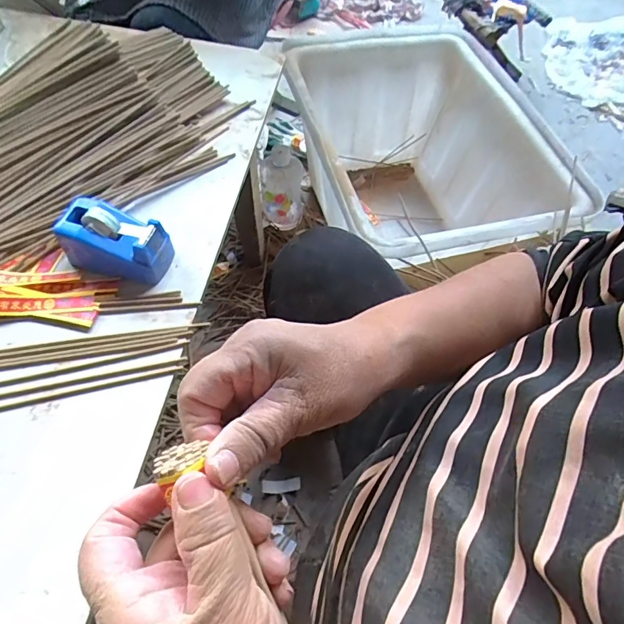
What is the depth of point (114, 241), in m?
0.431
